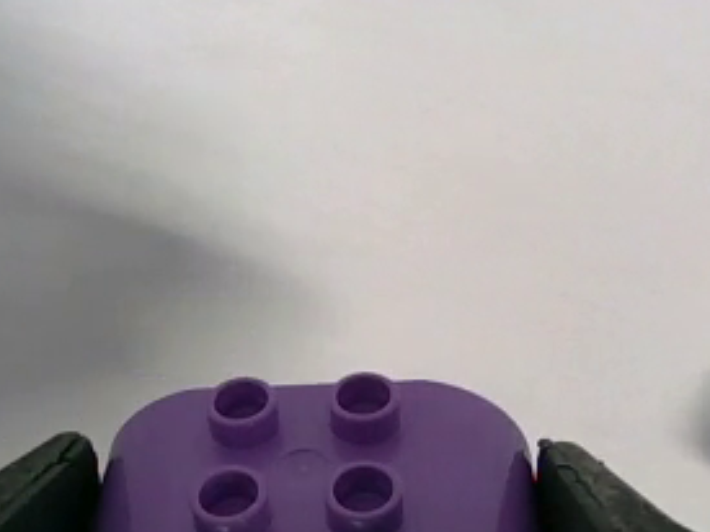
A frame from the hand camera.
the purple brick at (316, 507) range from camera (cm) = 12.0
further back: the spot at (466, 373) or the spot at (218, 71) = spot at (466, 373)
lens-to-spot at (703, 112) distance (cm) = 24.3
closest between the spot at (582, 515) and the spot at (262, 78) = spot at (582, 515)
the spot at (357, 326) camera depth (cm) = 23.0
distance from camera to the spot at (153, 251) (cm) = 19.8
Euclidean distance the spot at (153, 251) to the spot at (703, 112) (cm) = 13.4
